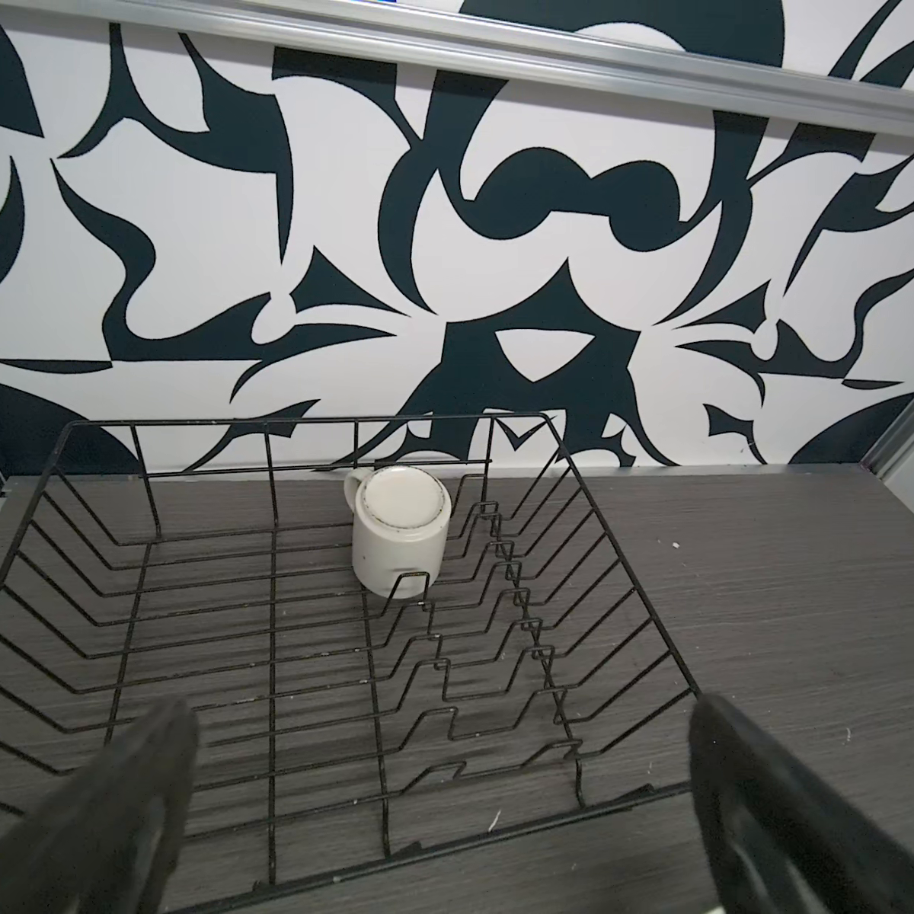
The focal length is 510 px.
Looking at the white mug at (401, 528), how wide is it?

Approximately 0.080 metres

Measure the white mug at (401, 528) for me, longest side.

Approximately 0.114 metres

